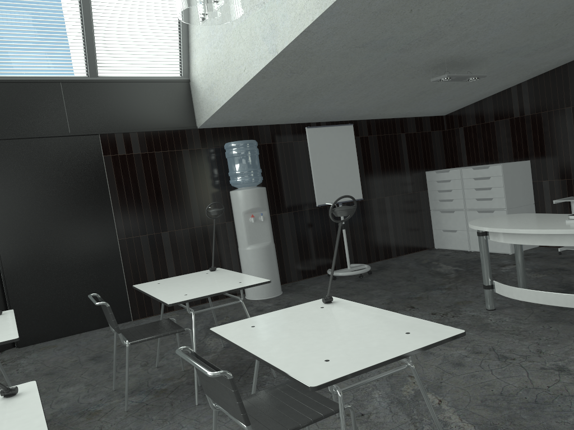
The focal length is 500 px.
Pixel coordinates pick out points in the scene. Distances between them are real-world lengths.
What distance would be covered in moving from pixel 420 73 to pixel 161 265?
3445 mm

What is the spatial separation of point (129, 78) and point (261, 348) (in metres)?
4.16

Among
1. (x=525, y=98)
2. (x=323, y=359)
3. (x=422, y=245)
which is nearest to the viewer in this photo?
(x=323, y=359)

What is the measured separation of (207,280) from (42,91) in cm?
279

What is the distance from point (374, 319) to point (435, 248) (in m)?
5.67

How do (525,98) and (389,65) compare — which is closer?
(389,65)

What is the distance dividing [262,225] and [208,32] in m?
2.10

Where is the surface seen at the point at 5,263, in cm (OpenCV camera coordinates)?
(-265, 46, 468)

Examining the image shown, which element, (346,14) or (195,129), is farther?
(195,129)

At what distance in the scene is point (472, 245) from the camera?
6.88m

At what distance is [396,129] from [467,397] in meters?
4.98

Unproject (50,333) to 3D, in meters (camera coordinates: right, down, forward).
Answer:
(-2.33, 1.17, 4.90)

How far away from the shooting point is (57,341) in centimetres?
483

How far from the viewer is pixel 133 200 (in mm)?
5256

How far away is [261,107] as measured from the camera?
17.5 ft

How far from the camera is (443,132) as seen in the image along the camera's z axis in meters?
7.64

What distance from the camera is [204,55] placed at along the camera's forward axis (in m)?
5.17

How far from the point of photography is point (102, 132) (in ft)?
16.7

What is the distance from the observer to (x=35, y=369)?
13.4ft

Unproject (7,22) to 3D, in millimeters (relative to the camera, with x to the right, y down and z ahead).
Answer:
(-2586, -1782, 4600)

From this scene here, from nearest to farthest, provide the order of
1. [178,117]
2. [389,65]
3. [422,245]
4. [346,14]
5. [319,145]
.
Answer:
[346,14] < [389,65] < [178,117] < [319,145] < [422,245]

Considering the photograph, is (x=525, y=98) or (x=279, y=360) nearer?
(x=279, y=360)

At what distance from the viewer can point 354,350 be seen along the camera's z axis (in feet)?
5.95
